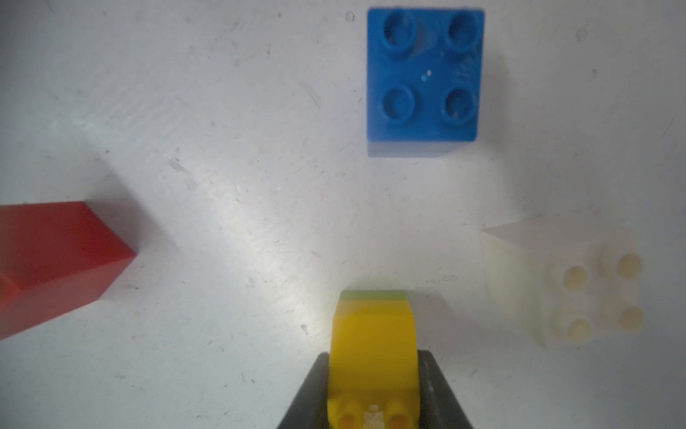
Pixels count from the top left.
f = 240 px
- If the image were flipped horizontally, which would be further left, the white brick at (564, 282) or the yellow brick at (372, 334)?
a. the white brick
b. the yellow brick
- a
- From which side should air be blown at the white brick at (564, 282) to move it away from the photo's middle, right or left?
a. right
b. left
- b
